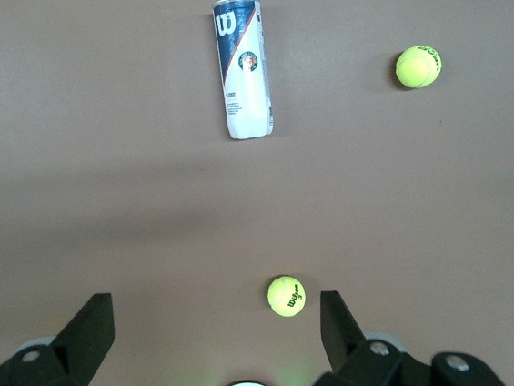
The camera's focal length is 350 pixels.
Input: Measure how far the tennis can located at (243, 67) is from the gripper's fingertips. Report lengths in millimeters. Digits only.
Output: 422
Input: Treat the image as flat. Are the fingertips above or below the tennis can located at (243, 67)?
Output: below
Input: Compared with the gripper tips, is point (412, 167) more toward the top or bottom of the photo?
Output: top
